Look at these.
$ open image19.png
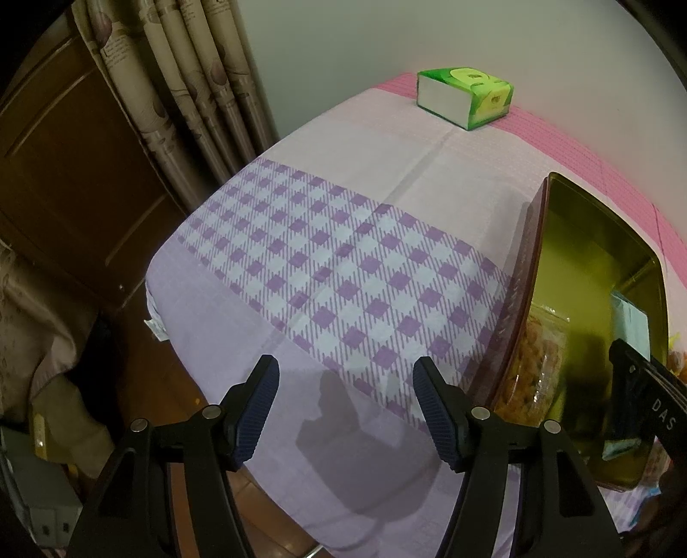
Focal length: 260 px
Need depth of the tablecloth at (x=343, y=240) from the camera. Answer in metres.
I'd estimate 0.21 m.
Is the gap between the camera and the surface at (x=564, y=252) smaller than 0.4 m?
yes
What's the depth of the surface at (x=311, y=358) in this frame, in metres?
0.17 m.
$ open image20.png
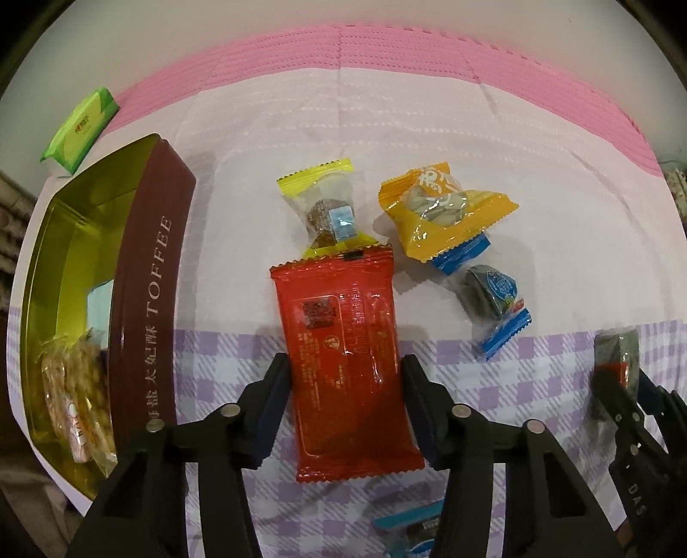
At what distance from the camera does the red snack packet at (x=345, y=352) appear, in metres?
0.11 m or so.
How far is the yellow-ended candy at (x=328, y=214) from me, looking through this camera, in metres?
Roughly 0.12 m from the viewpoint.
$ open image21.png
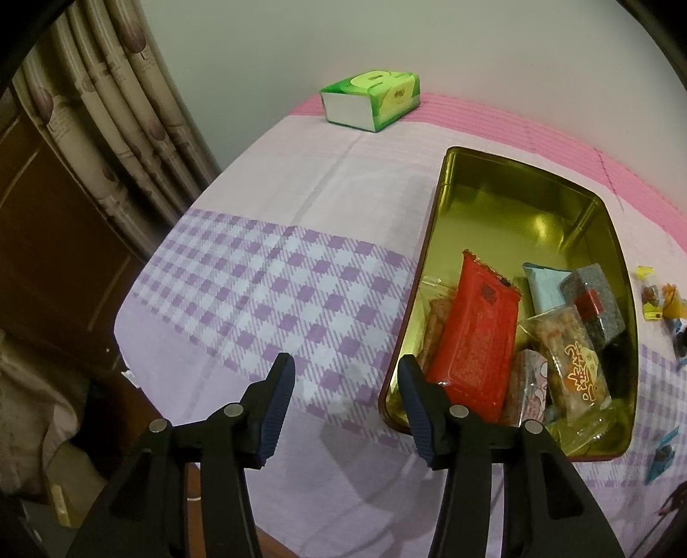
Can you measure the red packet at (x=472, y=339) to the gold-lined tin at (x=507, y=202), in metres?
Roughly 0.17 m.
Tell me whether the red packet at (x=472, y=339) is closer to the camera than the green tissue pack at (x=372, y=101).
yes
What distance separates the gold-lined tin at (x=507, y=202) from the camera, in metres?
About 0.22 m.
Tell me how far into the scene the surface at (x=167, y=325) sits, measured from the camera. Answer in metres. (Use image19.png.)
Roughly 0.19 m from the viewpoint.
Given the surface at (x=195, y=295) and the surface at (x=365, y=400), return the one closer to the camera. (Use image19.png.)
Looks like the surface at (x=365, y=400).
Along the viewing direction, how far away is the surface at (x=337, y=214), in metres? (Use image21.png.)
It's about 0.24 m away.
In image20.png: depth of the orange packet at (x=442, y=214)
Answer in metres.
0.10 m.
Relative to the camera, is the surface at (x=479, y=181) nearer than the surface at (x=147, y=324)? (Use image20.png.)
no
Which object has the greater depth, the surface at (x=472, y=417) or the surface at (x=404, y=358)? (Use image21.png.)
The surface at (x=404, y=358), it's more distant.
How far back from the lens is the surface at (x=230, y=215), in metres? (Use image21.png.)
Maybe 0.27 m.
